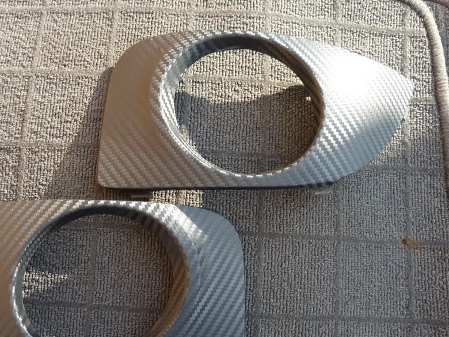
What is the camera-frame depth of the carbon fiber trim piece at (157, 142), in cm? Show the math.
Opposite edges: (104, 108), (408, 108)
Physical span across the line of sight ≈ 22.9 cm
Span in pixels = 408 - 104 = 304 px
Focal length ≈ 430 px
Depth = focal length * physical span / span in pixels = 430 * 22.9 / 304 = 32.4 cm
